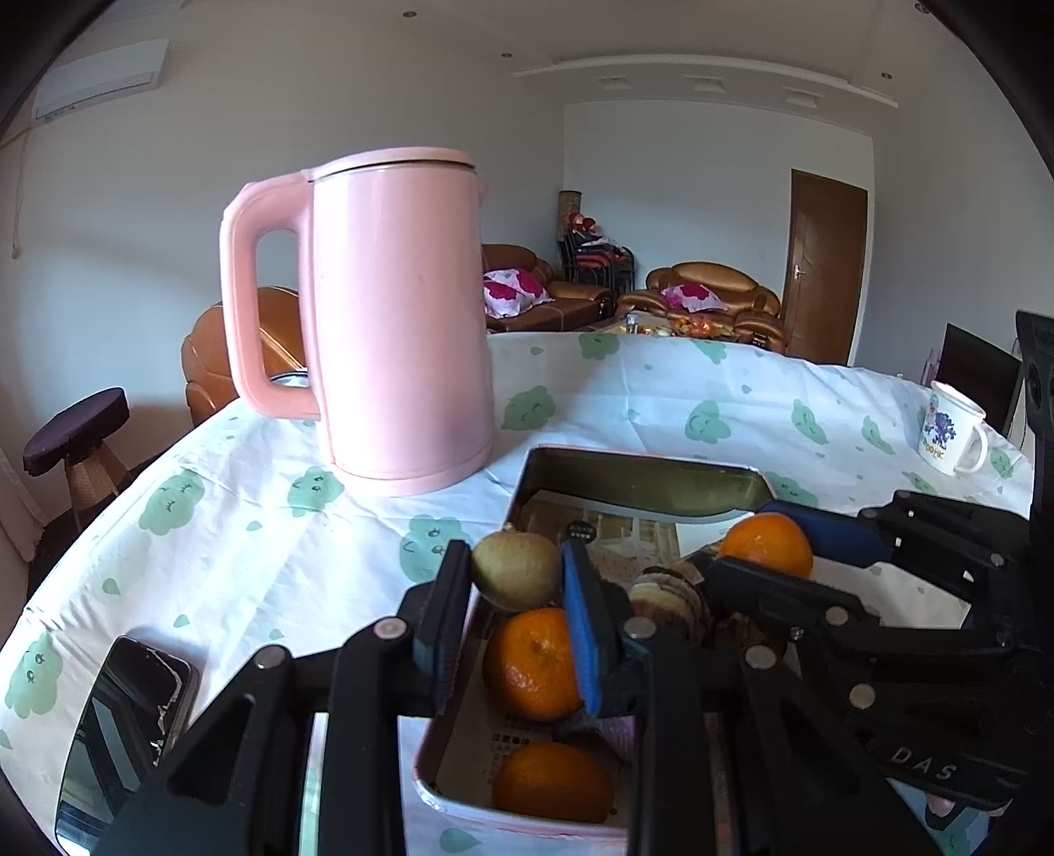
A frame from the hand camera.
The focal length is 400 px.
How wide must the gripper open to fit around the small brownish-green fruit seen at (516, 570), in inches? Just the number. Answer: 0.9
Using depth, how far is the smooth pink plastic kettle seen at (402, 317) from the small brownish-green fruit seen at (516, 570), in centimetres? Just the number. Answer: 17.7
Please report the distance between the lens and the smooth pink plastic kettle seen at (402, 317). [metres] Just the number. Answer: 0.225
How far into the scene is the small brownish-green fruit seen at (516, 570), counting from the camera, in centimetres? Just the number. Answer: 10.6
